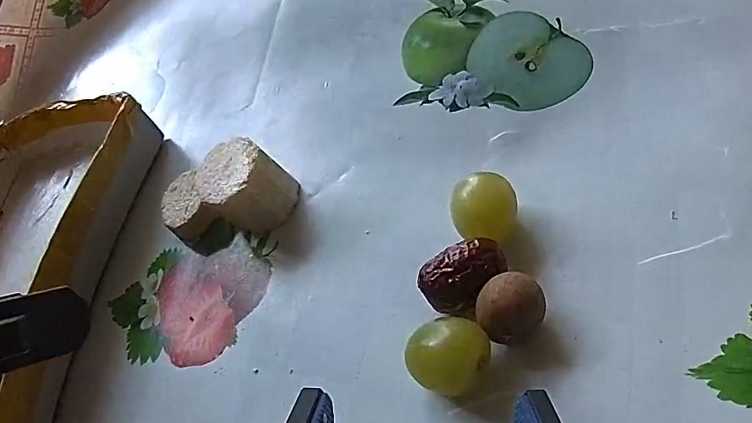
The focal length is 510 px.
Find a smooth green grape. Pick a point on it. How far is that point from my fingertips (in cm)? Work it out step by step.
Where the fingertips would meet: pixel (424, 411), depth ≈ 12.9 cm
Smooth green grape: pixel (446, 352), depth ≈ 14.7 cm
Ahead = object depth − fingertip depth = 14.7 − 12.9 = 1.8 cm
Right of the fingertips ≈ 0.7 cm
Down from the fingertips ≈ -1.3 cm
Total distance = √(ahead² + right² + down²) = √(1.8² + 0.7² + (-1.3)²) = 2.3 cm
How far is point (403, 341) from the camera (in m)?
0.175
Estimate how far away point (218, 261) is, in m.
0.216
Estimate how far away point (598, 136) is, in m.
0.191
